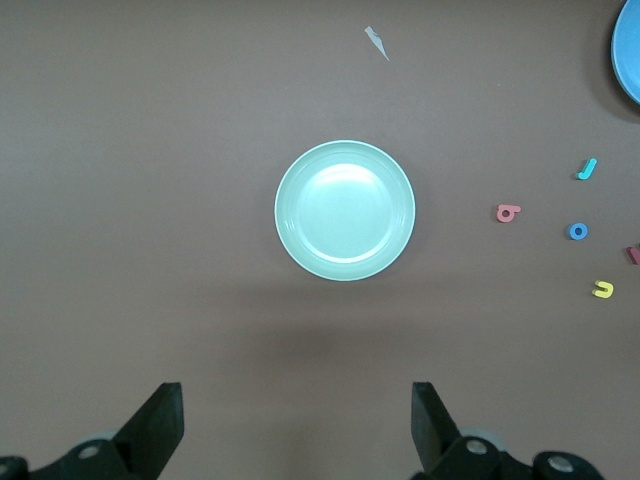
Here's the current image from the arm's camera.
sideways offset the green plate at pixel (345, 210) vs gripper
42 mm to the right.
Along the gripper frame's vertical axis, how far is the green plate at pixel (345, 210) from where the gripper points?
76 mm up.
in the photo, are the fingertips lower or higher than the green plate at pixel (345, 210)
Lower.
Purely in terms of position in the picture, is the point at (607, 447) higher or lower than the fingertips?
Lower.
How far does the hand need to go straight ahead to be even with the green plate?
Around 410 mm.
